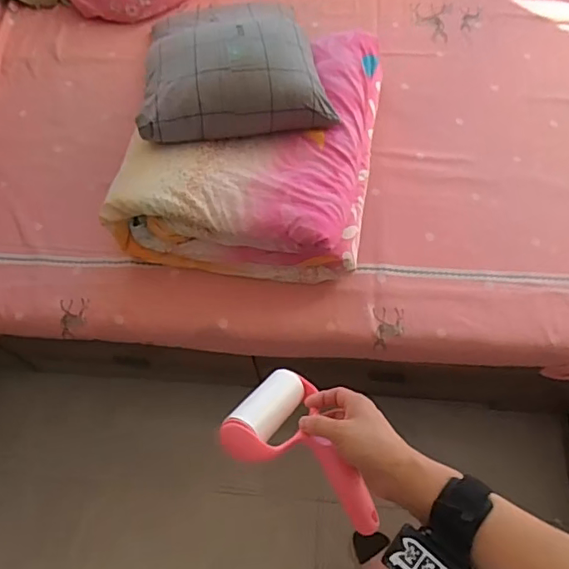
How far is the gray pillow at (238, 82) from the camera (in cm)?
100.5
